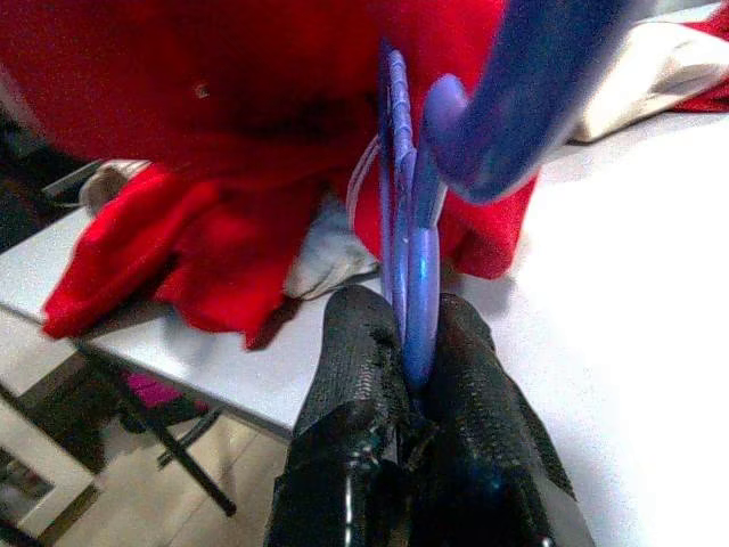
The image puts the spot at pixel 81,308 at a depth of 30.5 centimeters.
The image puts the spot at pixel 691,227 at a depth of 21.6 centimeters.
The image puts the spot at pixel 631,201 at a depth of 24.7 centimeters.
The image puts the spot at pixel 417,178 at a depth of 6.4 centimeters.
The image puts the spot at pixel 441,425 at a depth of 6.4 centimeters.
